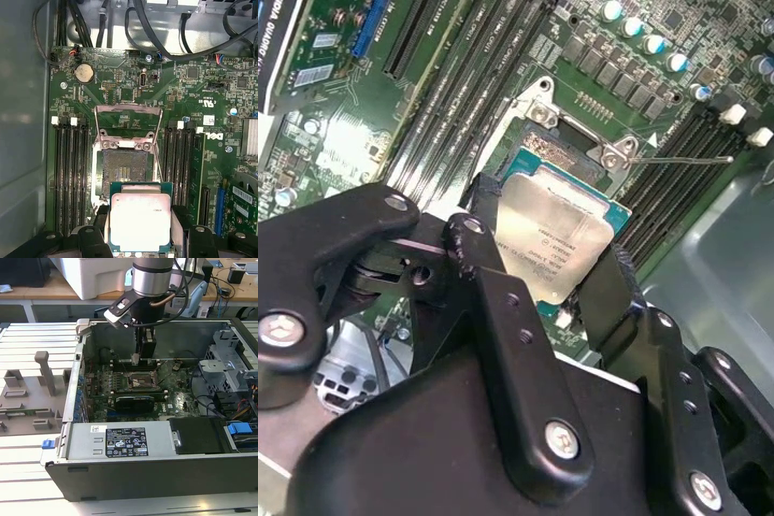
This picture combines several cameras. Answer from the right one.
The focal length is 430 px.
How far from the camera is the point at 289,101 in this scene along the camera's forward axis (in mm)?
169

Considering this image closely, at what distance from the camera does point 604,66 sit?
0.683ft

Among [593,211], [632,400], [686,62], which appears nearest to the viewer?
[632,400]

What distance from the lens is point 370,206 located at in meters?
0.101

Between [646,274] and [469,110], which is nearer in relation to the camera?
[469,110]

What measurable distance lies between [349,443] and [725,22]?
239 mm

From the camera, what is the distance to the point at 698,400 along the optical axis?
91 mm

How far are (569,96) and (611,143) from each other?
3.4 cm

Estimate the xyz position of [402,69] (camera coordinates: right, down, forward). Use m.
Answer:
(-0.057, -0.095, 0.212)

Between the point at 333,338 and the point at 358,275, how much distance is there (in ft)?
0.750

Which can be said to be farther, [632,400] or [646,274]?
[646,274]

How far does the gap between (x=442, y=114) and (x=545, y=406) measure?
0.188 meters

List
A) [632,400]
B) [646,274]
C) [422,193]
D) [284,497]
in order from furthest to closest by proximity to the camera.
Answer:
[646,274]
[422,193]
[632,400]
[284,497]

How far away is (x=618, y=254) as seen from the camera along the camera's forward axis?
149 millimetres

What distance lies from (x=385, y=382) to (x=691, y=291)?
18.3 centimetres

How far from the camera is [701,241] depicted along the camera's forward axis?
24.7 cm

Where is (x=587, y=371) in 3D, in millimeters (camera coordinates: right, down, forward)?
(16, 25, 93)

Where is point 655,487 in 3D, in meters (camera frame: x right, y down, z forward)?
(0.023, 0.038, 0.070)

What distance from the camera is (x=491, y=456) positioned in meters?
0.064

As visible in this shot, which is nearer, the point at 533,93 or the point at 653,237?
the point at 533,93

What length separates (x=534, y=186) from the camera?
5.57 inches

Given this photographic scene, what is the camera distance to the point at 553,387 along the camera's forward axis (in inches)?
2.85

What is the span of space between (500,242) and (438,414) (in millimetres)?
90
